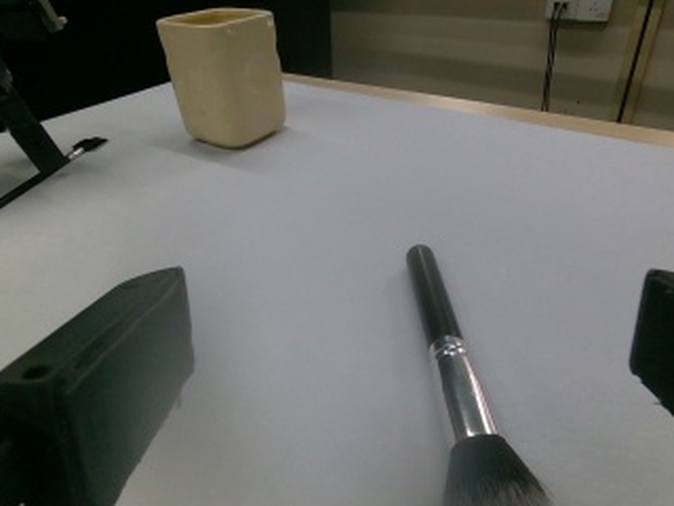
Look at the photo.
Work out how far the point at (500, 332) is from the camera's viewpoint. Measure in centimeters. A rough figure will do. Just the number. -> 22
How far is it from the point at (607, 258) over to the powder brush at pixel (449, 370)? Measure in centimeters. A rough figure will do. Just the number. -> 14
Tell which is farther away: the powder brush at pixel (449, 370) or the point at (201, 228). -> point at (201, 228)
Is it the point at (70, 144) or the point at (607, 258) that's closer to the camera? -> point at (607, 258)
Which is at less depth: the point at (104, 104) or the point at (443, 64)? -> point at (104, 104)
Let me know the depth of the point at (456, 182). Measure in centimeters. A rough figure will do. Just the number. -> 35
